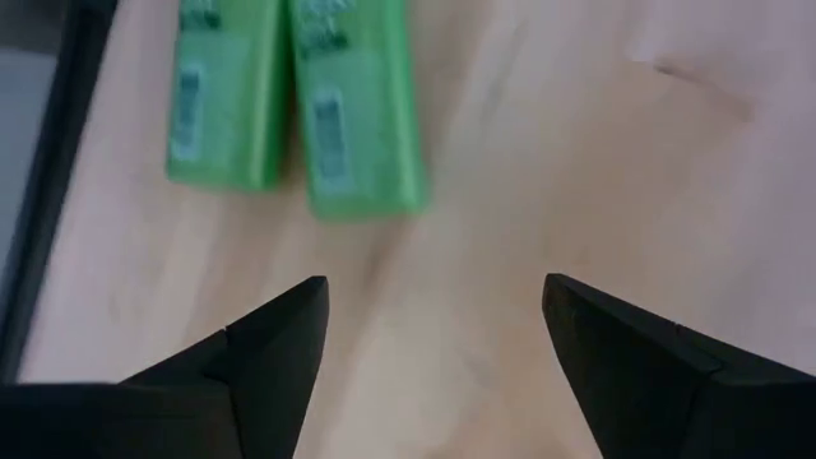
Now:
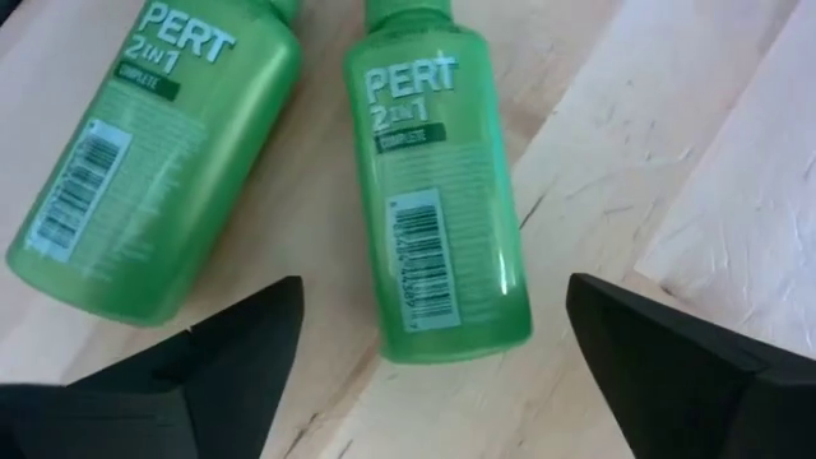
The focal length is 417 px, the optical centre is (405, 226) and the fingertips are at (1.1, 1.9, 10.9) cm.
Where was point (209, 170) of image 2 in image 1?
[260, 71]
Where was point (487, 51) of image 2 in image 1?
out of view
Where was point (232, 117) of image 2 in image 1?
[263, 28]
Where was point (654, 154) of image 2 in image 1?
out of view
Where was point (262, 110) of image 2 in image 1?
[281, 16]
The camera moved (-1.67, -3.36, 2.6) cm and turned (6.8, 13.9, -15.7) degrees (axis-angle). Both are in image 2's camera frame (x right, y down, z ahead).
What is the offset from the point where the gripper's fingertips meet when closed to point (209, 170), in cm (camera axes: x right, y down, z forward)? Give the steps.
Same point in image 1: (260, 71)
Lens distortion: small
Without the rotation = (260, 71) rotated by (-6.8, -13.9, 15.7) degrees = (191, 62)
Disparity in y = 62 - 170 = -108 px
Pixels from centre = 62 - 226 = -164 px
Depth = (focal length × move down - pixels from centre × move ahead) / disparity = (417 × (-3.36) - (-164) × 2.6) / (-108) = (-1401.12 - (-426.4)) / (-108) = -974.72 / (-108) = 9.0 cm
Right of the camera = (x - centre x) × depth / focal length = (209 - 405) × 9.0 / 417 = -4.2 cm
Down from the camera = (y - centre y) × depth / focal length = (170 - 226) × 9.0 / 417 = -1.2 cm
From the fingertips = (right, down, depth) - fingertips = (-4.2, -1.2, 9.0) - (1.1, 1.9, 10.9) = (-5.3, -3.1, -1.9) cm
Between the fingers? no
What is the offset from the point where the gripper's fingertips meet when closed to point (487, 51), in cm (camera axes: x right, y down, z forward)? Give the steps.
Same point in image 1: out of view, so can't triangulate
Estimated depth ≈ 9.0 cm
Right of the camera = (x - centre x) × depth / focal length = (487 - 405) × 9.0 / 417 = 1.8 cm
Down from the camera = (y - centre y) × depth / focal length = (51 - 226) × 9.0 / 417 = -3.8 cm
From the fingertips = (right, down, depth) - fingertips = (1.8, -3.8, 9.0) - (1.1, 1.9, 10.9) = (0.7, -5.7, -1.9) cm
Between the fingers? no
